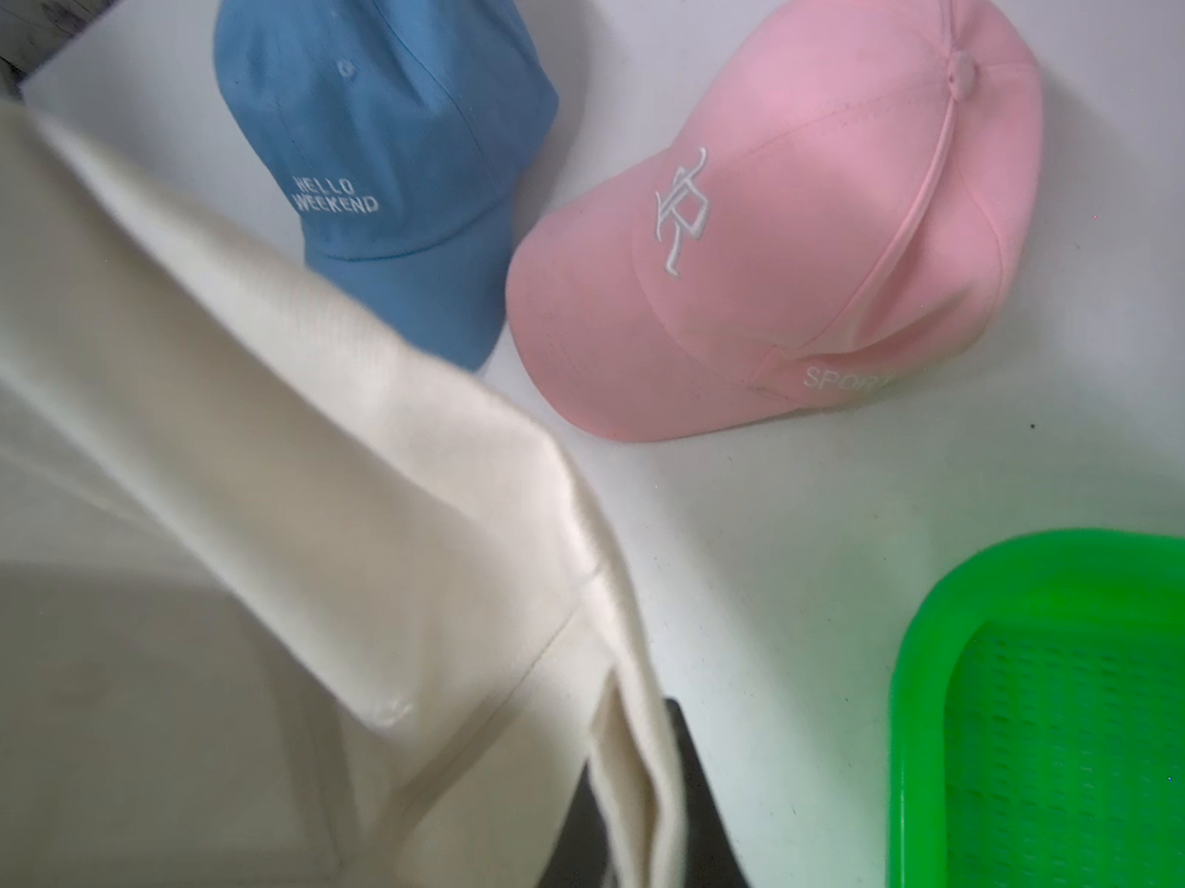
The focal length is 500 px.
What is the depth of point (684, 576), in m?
0.281
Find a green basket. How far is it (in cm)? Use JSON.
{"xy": [1113, 704], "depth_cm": 23.4}
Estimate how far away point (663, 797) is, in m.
0.075
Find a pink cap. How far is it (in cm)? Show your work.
Location: (792, 260)
Opposite edges: (692, 113), (919, 368)
Span in the image = √((919 − 692)² + (368 − 113)²) = 341 px
Real span ≈ 15.6 cm
Distance from the camera = focal length × real span ÷ span in the image = 500 × 15.6 ÷ 341 = 22.9 cm
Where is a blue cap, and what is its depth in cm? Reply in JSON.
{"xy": [392, 103], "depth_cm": 24.6}
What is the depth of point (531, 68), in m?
0.293
